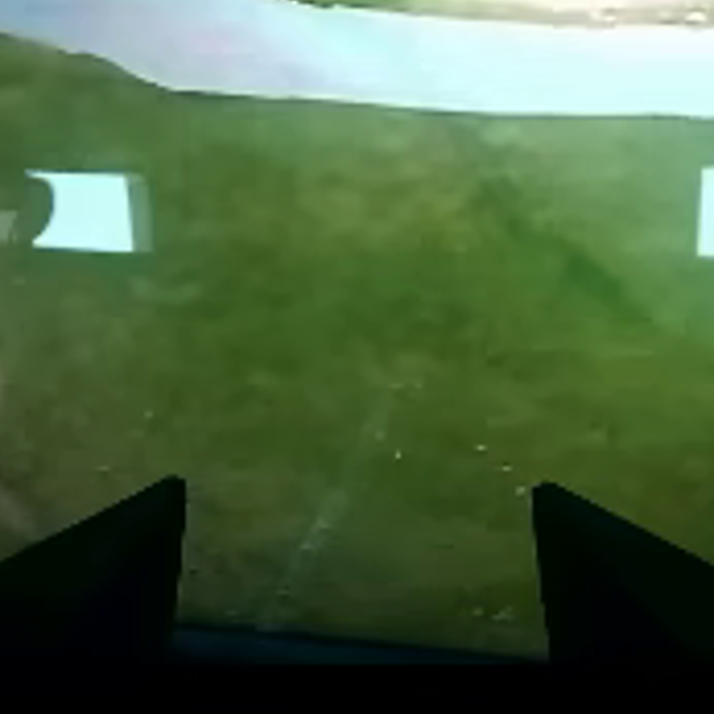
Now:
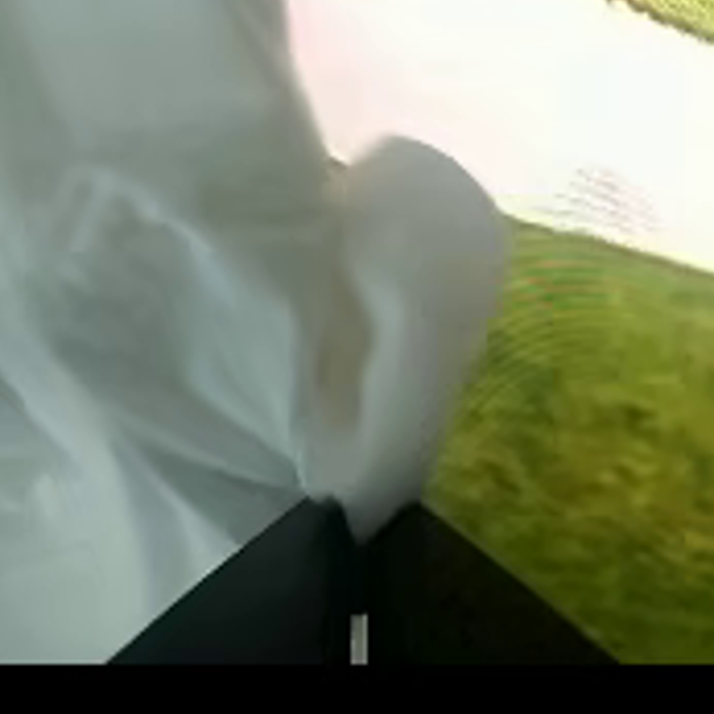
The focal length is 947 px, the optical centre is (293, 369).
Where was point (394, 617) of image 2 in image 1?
on the gripper
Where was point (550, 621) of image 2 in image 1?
on the gripper
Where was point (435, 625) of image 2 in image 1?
on the gripper
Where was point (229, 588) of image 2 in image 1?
on the gripper
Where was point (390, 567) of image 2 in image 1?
on the gripper
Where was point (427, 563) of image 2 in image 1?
on the gripper
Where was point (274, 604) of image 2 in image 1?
on the gripper
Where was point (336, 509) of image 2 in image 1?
on the gripper
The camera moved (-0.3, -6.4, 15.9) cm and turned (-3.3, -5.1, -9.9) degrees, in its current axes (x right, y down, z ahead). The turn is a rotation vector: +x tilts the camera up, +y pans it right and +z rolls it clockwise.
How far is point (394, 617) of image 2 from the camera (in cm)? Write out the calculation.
In image 1: it moves with the camera, so can't triangulate
Estimated depth: about 13.0 cm
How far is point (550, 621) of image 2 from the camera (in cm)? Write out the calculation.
In image 1: it moves with the camera, so can't triangulate
Estimated depth: about 10.9 cm
